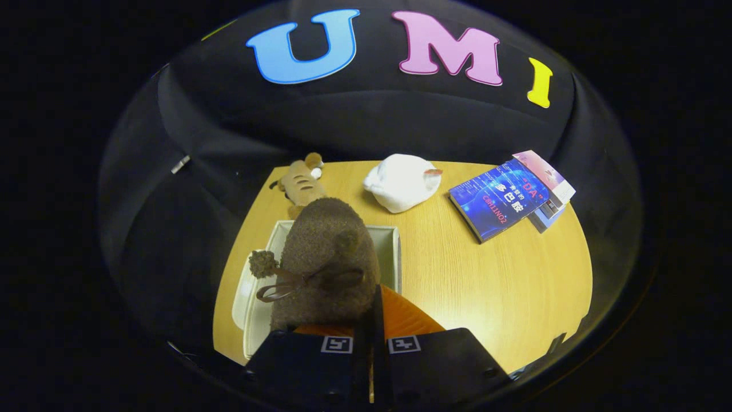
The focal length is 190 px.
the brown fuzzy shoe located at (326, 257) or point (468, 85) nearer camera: the brown fuzzy shoe located at (326, 257)
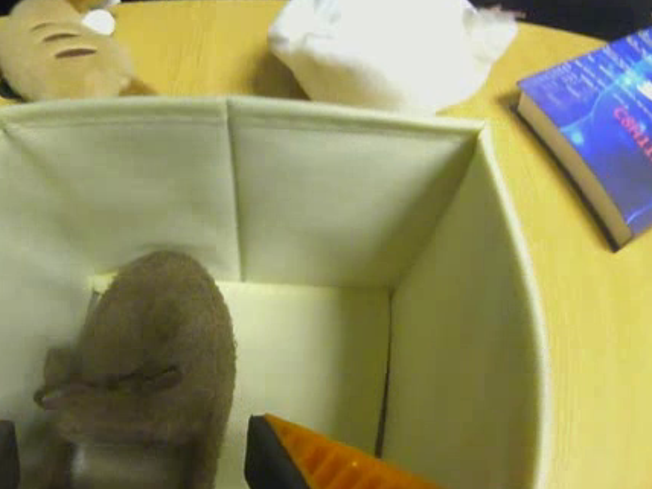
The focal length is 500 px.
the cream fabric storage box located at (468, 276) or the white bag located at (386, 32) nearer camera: the cream fabric storage box
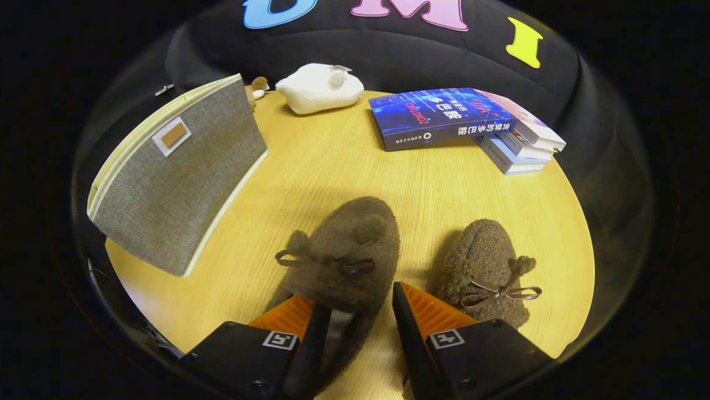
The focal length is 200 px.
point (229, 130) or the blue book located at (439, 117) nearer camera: point (229, 130)
